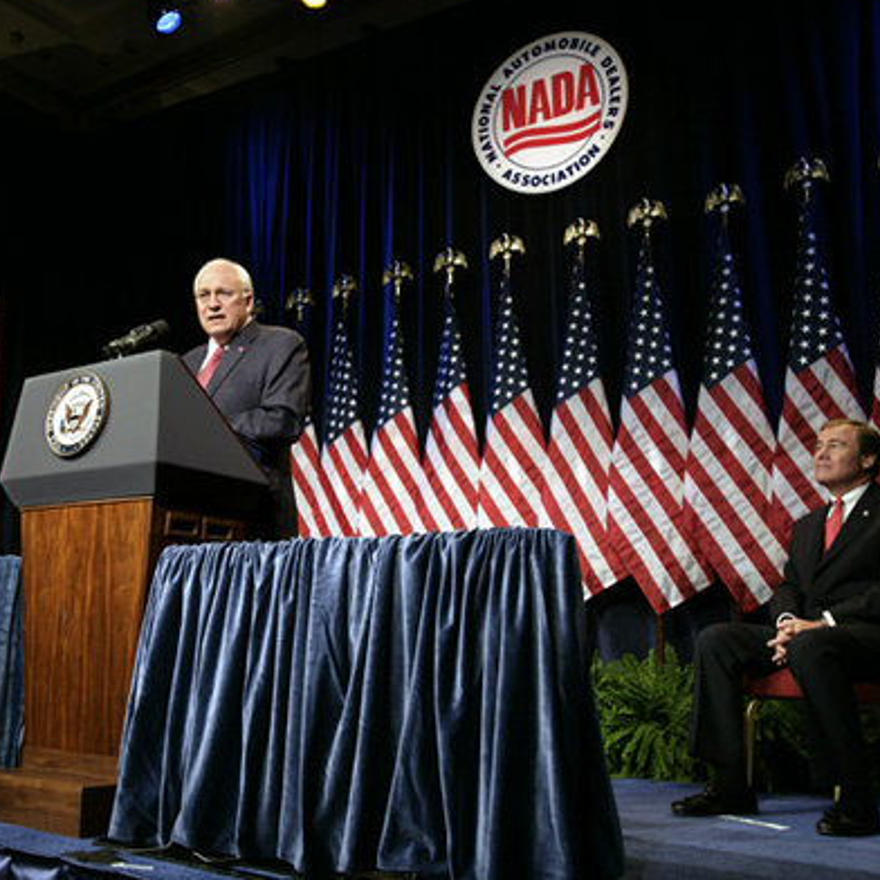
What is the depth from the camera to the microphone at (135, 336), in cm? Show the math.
Edge pixels: (101, 354), (169, 325)
Real span across the line of sight ≈ 18.0 cm
Span in pixels = sqrt((169 - 101)^2 + (354 - 325)^2) = 74 px
Focal length ≈ 1030 px
Depth = focal length * real span / span in pixels = 1030 * 18.0 / 74 = 250.5 cm
